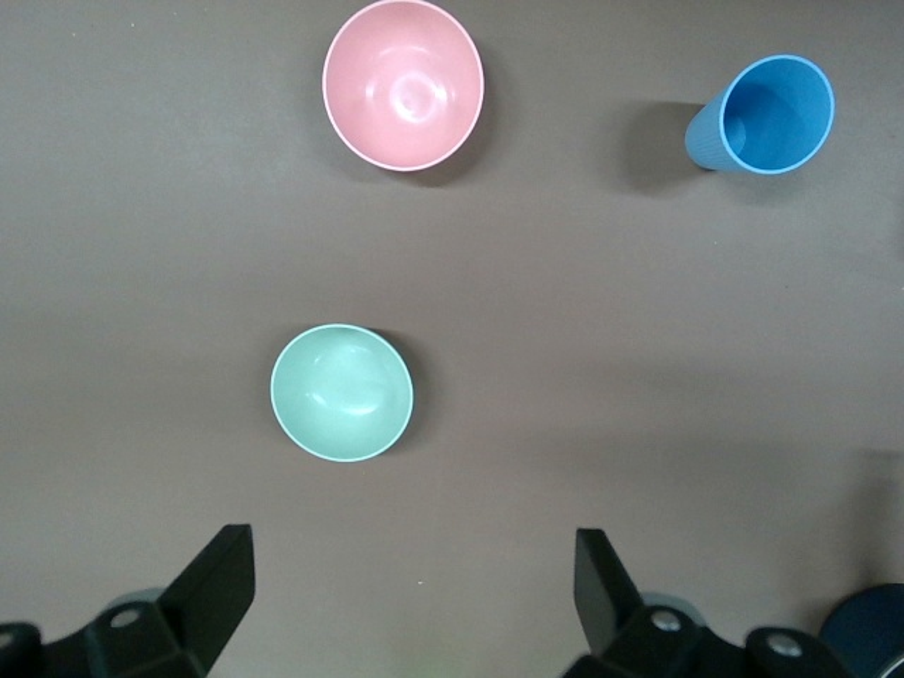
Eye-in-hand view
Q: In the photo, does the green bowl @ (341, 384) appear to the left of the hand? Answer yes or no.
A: Yes.
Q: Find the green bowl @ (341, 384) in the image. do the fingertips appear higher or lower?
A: Lower.
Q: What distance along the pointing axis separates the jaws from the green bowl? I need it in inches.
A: 15.6 in.
